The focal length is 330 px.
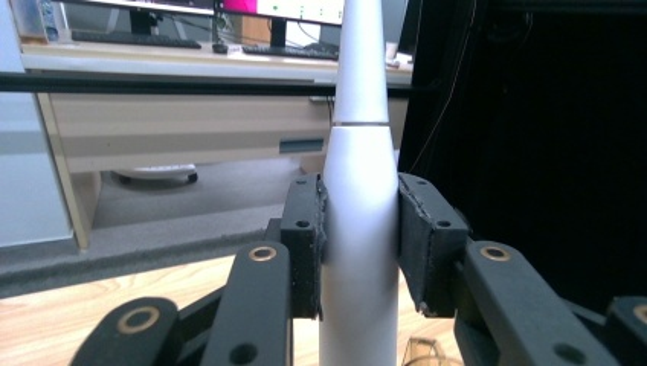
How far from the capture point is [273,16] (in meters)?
1.452

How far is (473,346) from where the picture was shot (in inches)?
2.54

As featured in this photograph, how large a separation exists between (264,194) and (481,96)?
3.523 ft

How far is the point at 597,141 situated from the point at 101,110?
1.509 m

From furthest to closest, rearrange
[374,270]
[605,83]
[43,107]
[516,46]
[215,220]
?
[215,220] → [516,46] → [43,107] → [605,83] → [374,270]

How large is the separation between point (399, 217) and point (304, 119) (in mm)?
1328

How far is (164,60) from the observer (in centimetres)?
100.1

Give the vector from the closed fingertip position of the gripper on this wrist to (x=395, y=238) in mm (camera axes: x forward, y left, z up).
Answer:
(-16, -12, -9)

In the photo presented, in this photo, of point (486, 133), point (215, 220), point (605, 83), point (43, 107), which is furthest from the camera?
point (215, 220)

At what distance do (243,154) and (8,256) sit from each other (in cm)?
86.1

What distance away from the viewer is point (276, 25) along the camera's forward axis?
1.561 metres

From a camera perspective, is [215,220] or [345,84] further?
[215,220]

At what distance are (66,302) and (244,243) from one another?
99.4 cm

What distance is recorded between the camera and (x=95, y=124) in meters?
1.077

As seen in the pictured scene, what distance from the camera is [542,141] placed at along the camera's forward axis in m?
1.078

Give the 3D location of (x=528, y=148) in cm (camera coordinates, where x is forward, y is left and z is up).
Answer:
(112.3, -69.9, 11.8)

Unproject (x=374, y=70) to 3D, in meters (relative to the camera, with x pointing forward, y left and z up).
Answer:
(0.095, -0.015, 0.032)

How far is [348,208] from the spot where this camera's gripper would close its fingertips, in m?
0.020

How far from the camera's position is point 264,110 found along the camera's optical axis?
130.2cm

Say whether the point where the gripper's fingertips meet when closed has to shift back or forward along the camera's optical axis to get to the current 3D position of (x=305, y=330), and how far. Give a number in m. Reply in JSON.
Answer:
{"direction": "forward", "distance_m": 0.235}

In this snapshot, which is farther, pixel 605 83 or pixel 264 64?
pixel 264 64

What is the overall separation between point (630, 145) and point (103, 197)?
1932mm

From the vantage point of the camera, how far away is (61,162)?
41.94 inches

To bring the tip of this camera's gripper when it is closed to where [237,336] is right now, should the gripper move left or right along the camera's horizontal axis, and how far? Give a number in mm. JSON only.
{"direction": "left", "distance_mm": 22}

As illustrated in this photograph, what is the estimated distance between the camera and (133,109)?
3.621 feet

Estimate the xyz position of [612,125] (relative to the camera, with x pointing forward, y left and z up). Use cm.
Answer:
(89.9, -79.1, 15.8)
